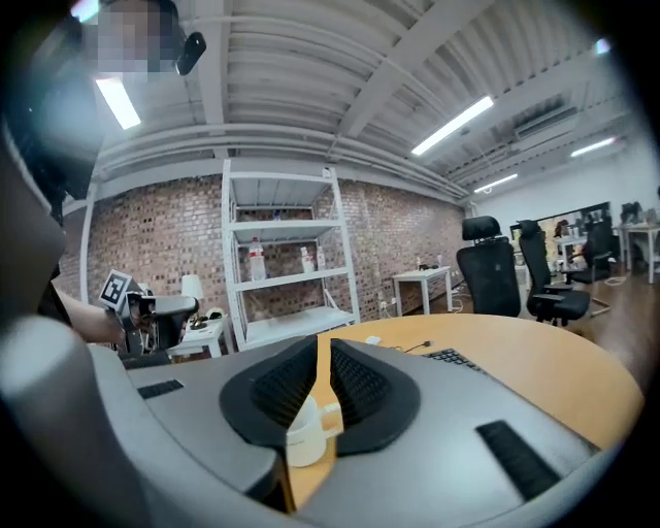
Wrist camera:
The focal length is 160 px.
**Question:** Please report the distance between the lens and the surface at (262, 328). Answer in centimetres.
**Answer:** 122.1 centimetres

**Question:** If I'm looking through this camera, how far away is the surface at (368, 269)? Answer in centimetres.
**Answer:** 211.3 centimetres

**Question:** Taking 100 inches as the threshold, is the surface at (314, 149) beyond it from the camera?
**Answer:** no

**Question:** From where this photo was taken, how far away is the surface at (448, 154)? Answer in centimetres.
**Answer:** 217.6 centimetres

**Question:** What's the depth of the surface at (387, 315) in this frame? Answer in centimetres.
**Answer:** 216.4 centimetres

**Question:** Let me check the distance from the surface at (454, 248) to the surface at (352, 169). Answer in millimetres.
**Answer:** 3052 millimetres

